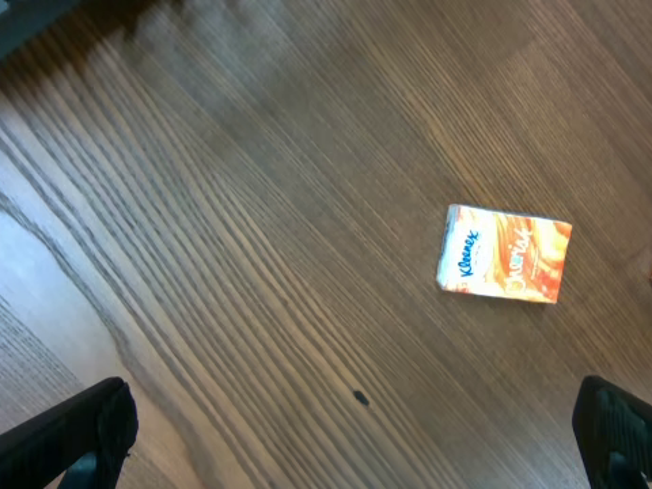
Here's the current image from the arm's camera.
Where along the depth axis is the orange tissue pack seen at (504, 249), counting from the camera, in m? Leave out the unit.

0.263

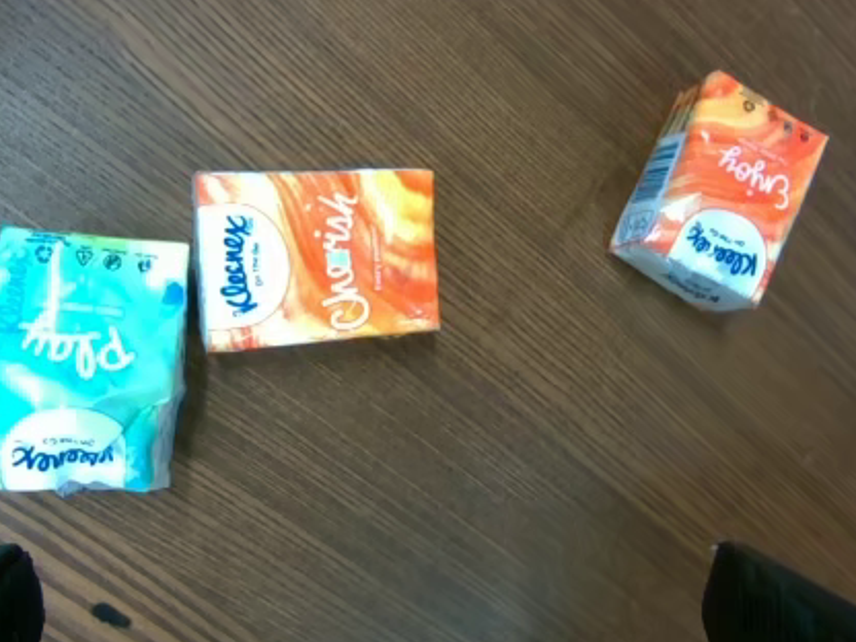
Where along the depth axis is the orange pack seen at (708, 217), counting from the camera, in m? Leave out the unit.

0.234

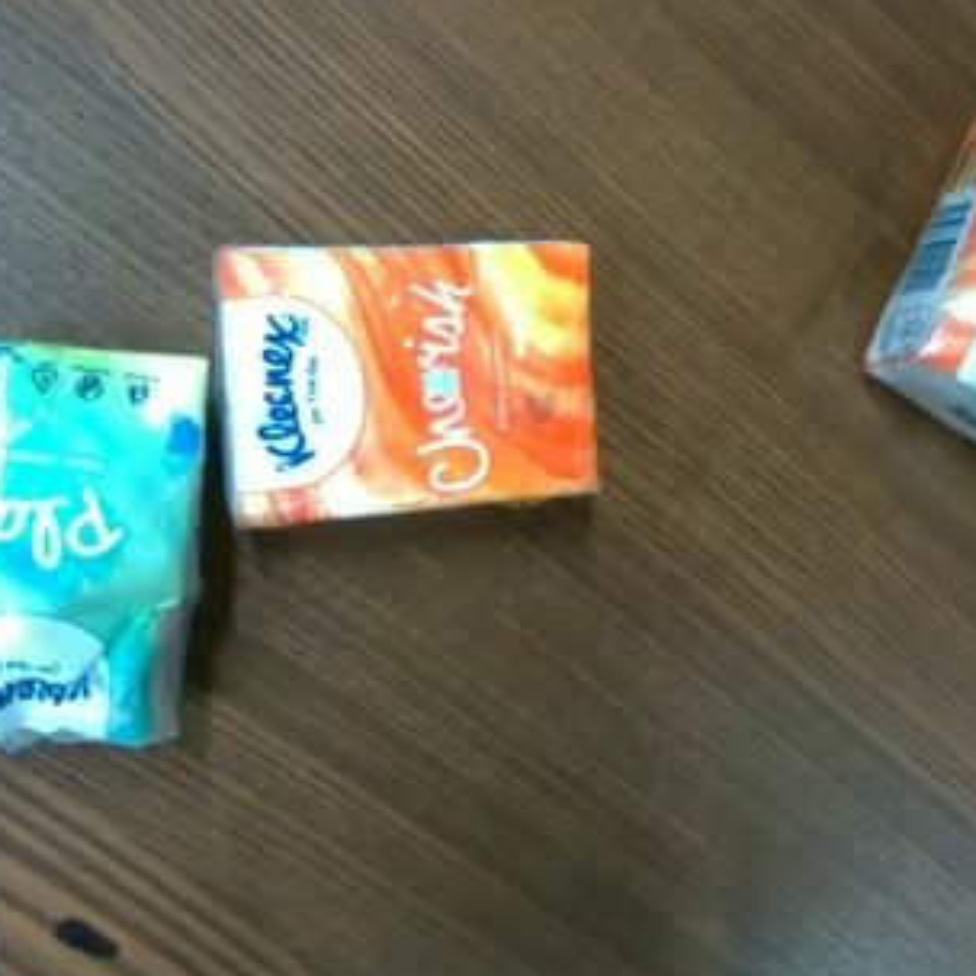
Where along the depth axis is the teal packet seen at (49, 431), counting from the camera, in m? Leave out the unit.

0.174

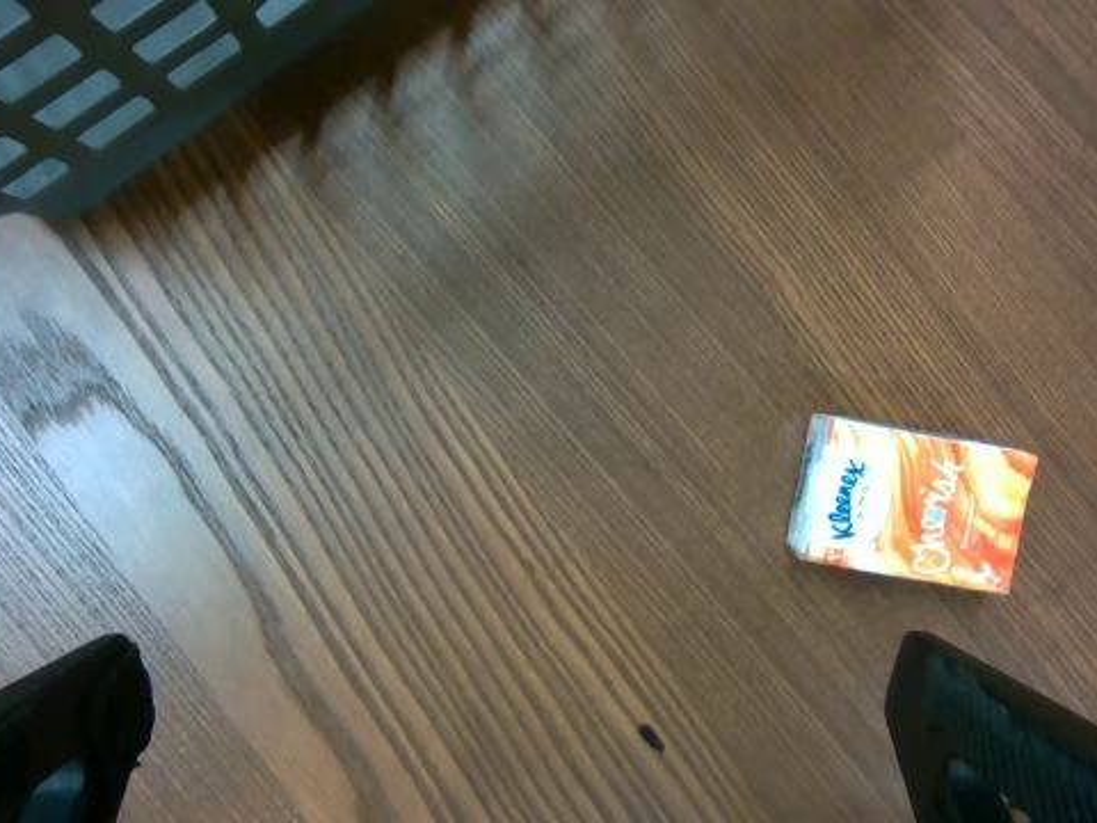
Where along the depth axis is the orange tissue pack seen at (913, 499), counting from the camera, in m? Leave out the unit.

0.255

